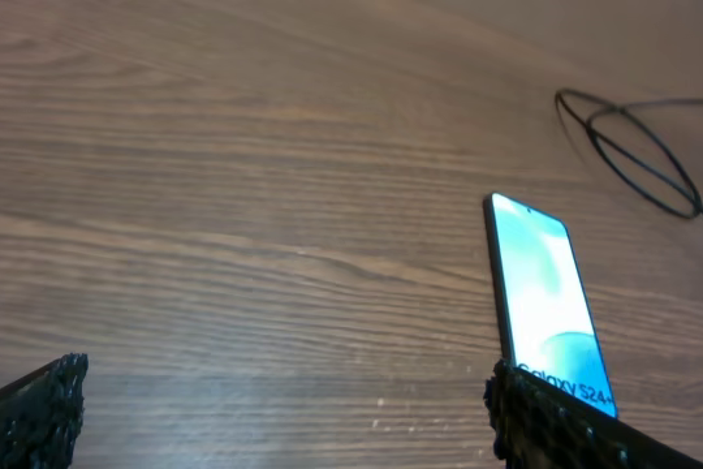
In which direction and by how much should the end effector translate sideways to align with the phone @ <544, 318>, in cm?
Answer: Right 16.3 cm
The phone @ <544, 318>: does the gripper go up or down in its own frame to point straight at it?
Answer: Down
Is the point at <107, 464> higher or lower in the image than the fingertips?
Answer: Lower
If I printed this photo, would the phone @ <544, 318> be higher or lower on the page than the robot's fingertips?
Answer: Higher
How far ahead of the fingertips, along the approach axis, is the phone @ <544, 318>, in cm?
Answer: Roughly 15.2 cm
